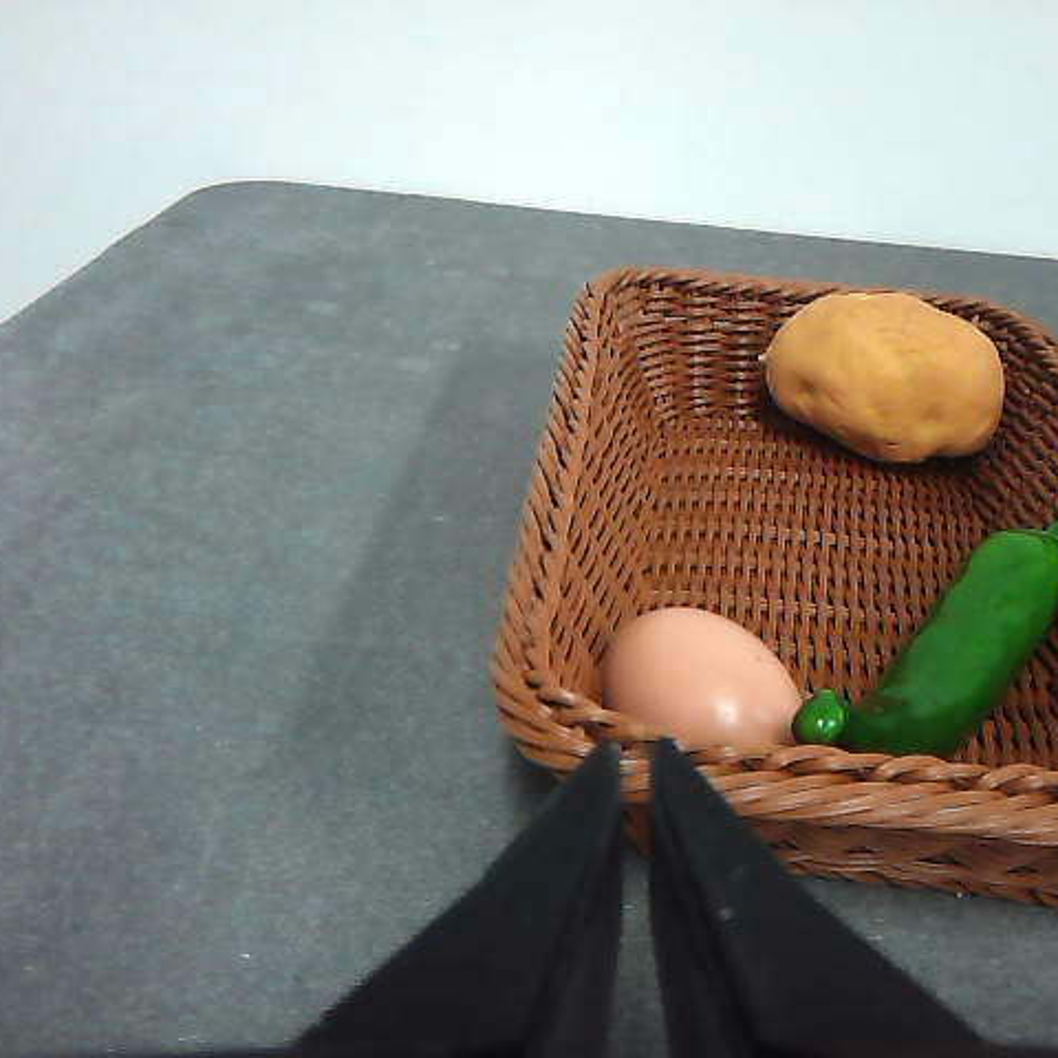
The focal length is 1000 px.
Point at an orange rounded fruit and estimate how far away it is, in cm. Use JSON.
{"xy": [884, 375], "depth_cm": 37.2}
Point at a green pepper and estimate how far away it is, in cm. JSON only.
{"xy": [964, 649], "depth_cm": 27.4}
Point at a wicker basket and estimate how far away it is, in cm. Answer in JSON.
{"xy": [576, 552], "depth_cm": 27.1}
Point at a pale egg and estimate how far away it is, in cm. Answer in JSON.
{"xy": [697, 677], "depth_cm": 24.9}
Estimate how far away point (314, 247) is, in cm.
59.1
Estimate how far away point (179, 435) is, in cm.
39.7
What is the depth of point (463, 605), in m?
0.326
